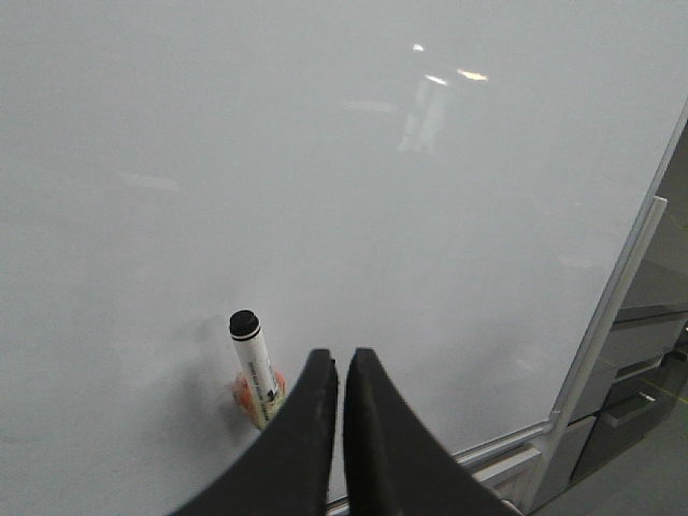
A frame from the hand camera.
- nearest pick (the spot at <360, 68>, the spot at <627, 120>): The spot at <360, 68>
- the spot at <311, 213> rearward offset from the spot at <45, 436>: 5.3 centimetres
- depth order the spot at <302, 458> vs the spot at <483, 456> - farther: The spot at <483, 456>
